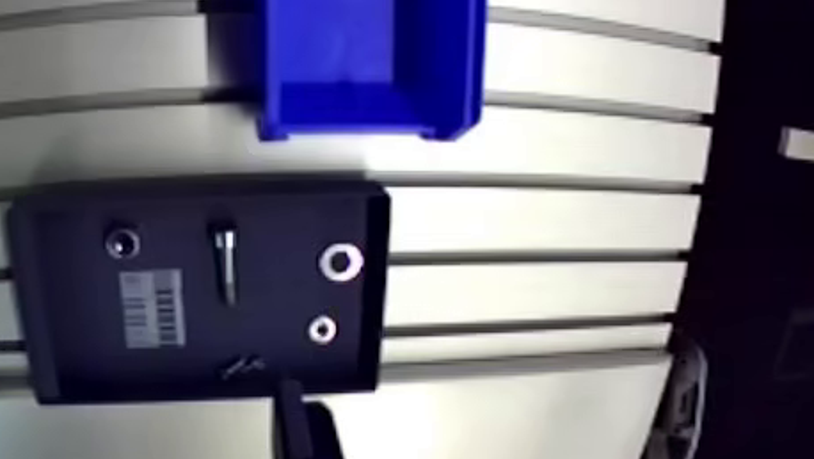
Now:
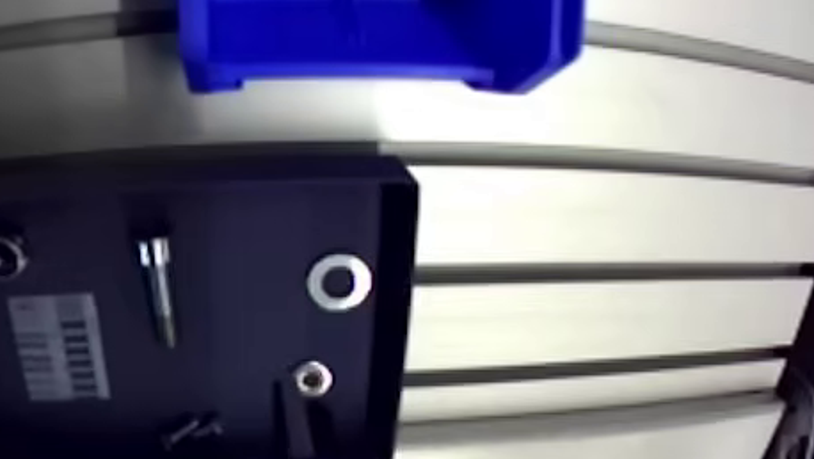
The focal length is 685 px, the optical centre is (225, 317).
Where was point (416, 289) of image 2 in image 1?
[390, 269]
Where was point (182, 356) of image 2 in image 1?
[237, 313]
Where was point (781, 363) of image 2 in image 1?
[668, 326]
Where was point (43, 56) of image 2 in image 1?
[155, 112]
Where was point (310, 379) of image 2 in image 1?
[321, 329]
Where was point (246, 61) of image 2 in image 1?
[290, 123]
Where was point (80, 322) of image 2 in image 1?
[169, 290]
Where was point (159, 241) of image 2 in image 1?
[229, 232]
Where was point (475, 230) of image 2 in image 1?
[431, 228]
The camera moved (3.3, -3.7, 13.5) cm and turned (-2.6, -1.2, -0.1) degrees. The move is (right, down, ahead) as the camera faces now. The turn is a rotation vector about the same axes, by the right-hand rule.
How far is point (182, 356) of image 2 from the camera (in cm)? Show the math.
In image 1: (237, 313)
Lens distortion: small
With the camera's turn undone = (237, 313) rotated by (2.6, 1.2, 0.1) degrees = (251, 282)
Parallax in y = 282 - 356 = -74 px
Pixels from centre = 282 - 317 = -35 px
Depth = (focal length * move down - pixels from centre * move ahead) / parallax = (685 * (-3.7) - (-35) * 13.5) / (-74) = (-2534.5 - (-472.5)) / (-74) = -2062 / (-74) = 27.9 cm
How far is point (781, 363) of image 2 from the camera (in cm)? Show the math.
In image 1: (668, 326)
Lens distortion: too large to triangulate
Depth: about 28.4 cm
